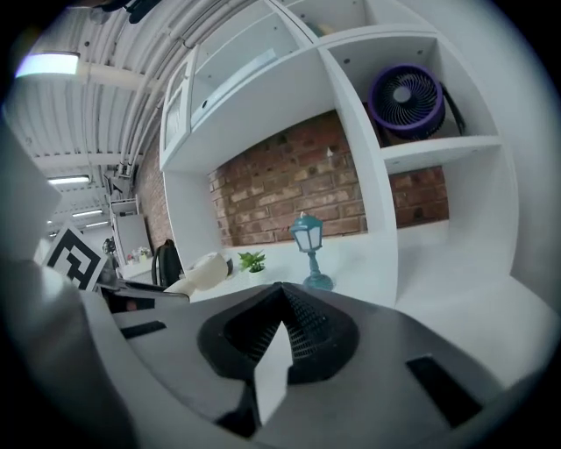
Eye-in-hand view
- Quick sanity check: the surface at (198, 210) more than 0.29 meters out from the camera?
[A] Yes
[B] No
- A
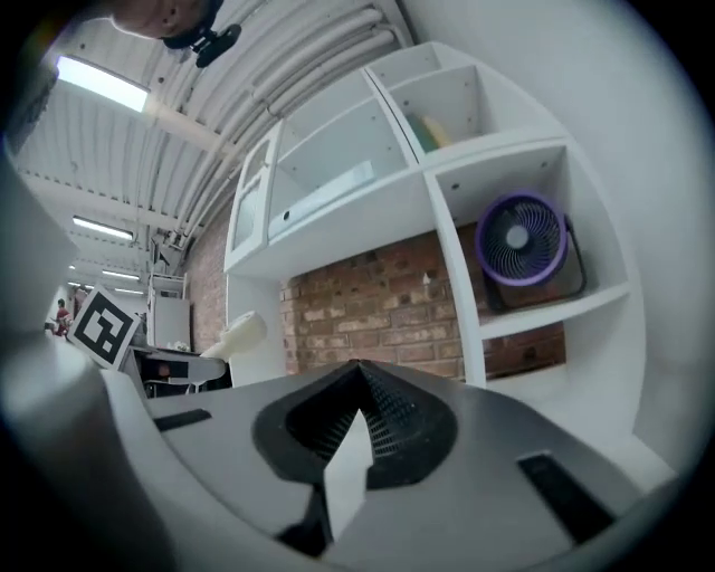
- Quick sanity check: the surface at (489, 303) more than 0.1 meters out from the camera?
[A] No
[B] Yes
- B
